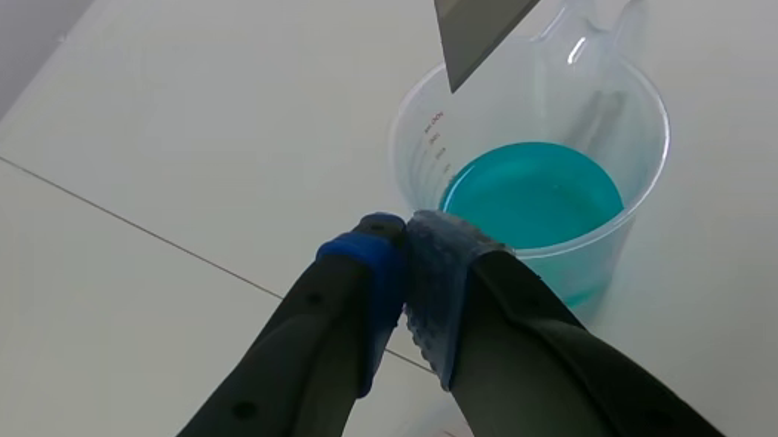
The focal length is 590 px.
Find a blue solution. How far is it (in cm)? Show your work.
Pixel: (534, 196)
Endpoints: (443, 195), (620, 195)
Apparent size = 620 - 443 = 177 px
Physical size ≈ 7.4 cm
Depth = focal length * physical size / apparent size = 590 * 7.4 / 177 = 24.7 cm
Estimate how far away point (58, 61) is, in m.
0.47
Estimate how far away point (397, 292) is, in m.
0.12
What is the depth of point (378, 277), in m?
0.11
